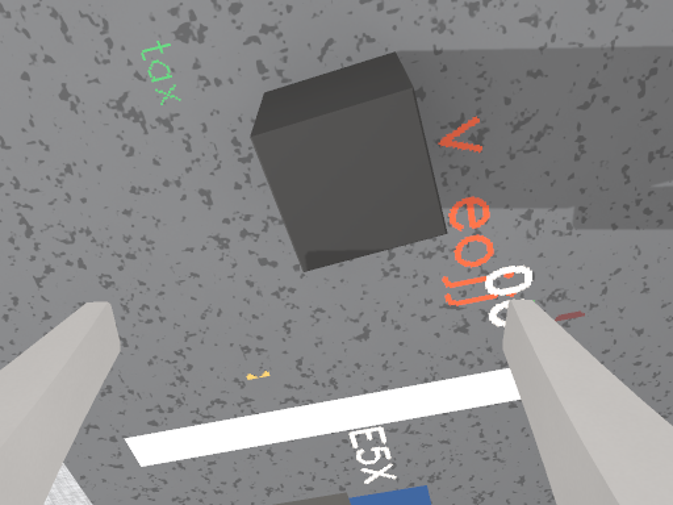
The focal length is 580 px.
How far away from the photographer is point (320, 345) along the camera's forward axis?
23.4 cm

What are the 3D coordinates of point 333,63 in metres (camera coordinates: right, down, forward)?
(-0.001, -0.058, 0.178)

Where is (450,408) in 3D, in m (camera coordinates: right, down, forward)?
(0.050, 0.068, 0.253)

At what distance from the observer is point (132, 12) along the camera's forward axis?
16.9 cm

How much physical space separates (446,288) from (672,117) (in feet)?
0.309

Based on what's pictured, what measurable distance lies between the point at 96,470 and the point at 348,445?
0.118 m

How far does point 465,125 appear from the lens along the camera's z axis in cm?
18.9

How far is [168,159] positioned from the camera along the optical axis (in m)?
0.192

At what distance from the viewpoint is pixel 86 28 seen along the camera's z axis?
0.171 metres

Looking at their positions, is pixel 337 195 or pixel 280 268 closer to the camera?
pixel 337 195

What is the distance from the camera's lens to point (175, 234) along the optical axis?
0.679 feet

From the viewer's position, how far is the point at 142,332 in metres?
0.229

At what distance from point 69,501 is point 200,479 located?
1.666 meters

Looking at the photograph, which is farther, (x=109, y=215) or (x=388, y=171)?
(x=109, y=215)

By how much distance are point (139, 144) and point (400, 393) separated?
0.145 meters

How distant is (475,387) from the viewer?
247mm

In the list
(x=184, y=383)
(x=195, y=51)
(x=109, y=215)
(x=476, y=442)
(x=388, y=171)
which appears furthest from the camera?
(x=476, y=442)
